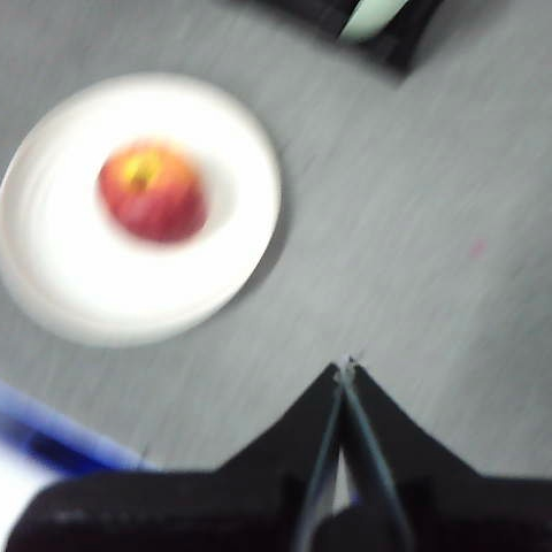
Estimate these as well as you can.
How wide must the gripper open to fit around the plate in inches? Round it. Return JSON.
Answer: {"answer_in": 8}
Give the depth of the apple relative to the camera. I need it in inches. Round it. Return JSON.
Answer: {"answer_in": 14}
